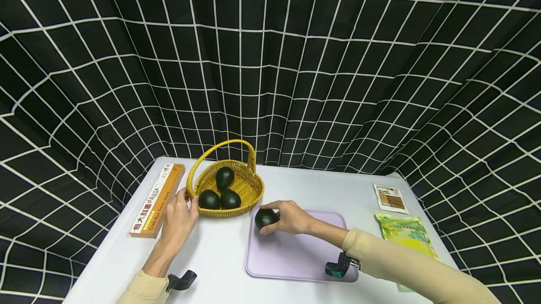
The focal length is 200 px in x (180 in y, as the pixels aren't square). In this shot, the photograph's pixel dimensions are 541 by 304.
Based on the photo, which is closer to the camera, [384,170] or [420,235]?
[420,235]

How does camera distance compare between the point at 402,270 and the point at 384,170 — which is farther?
the point at 384,170

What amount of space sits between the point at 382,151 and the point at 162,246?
743 mm

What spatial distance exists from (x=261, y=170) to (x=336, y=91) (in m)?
0.42

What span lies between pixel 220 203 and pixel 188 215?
16.0cm

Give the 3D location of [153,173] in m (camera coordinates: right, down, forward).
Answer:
(-0.407, 0.087, 0.724)

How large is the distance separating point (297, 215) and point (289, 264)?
192 millimetres

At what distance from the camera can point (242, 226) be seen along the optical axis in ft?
2.00

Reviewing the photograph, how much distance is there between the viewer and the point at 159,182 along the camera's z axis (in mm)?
669

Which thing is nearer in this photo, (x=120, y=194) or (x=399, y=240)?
(x=399, y=240)

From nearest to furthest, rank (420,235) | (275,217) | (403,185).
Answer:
(275,217)
(420,235)
(403,185)

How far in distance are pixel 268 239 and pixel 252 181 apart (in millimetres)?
216

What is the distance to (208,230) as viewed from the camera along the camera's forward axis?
0.59m

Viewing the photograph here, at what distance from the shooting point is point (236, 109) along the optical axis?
1.962 feet

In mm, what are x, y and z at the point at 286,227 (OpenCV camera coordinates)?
(47, 193, 463)

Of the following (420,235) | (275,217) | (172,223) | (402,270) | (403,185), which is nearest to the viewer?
(402,270)

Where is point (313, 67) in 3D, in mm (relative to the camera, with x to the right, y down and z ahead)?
(118, -234, 500)

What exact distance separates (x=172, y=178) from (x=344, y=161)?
64.6cm

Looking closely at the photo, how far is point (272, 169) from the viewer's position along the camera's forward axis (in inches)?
31.89

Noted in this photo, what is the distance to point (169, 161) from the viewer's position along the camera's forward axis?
772mm

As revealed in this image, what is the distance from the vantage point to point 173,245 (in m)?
0.42

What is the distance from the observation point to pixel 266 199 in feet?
2.28

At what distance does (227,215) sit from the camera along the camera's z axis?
605 millimetres
